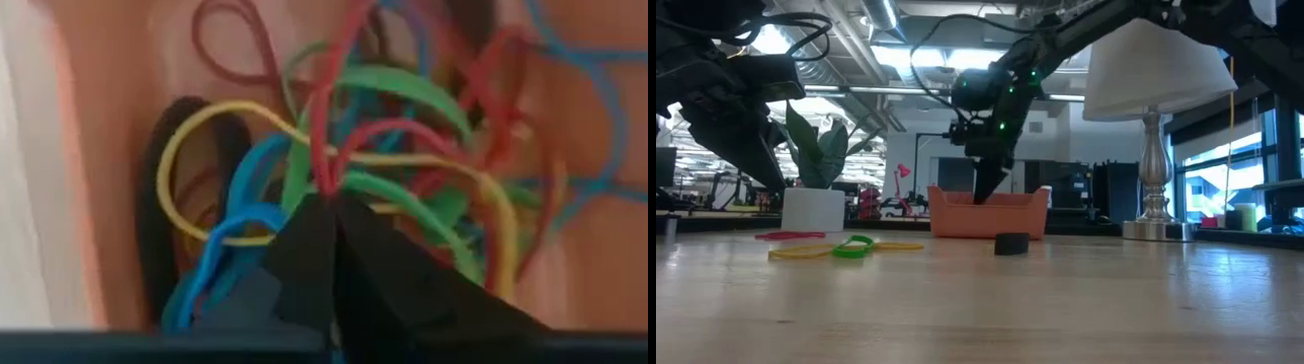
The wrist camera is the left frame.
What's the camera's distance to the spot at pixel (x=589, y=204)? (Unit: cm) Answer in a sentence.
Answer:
From the lens, the spot at pixel (x=589, y=204) is about 16 centimeters away.
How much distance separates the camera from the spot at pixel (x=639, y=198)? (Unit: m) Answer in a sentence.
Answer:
Looking through the camera, the spot at pixel (x=639, y=198) is about 0.15 meters away.
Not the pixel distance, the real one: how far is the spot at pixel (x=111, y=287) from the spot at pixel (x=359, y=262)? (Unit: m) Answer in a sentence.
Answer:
Measured point to point, the spot at pixel (x=111, y=287) and the spot at pixel (x=359, y=262) are 0.06 meters apart.
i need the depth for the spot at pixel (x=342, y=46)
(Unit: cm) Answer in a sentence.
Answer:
The spot at pixel (x=342, y=46) appears at a camera distance of 15 centimeters.
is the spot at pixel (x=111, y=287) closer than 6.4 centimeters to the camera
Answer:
no
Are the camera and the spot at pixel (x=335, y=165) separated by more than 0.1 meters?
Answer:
yes
